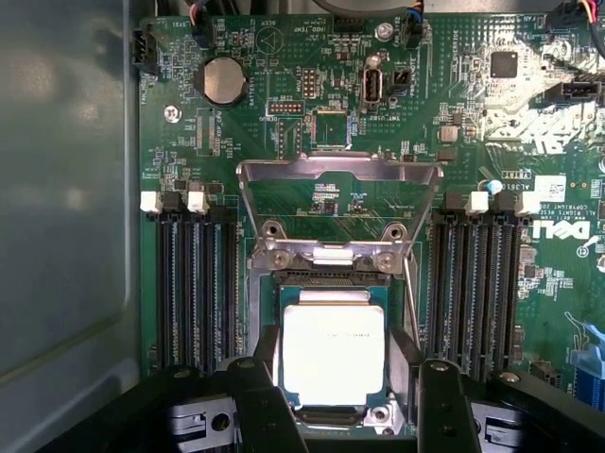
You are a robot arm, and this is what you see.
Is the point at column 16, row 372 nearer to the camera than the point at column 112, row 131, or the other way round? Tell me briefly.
The point at column 16, row 372.
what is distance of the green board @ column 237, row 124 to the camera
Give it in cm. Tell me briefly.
Its depth is about 16.7 centimetres.
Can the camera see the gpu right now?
No
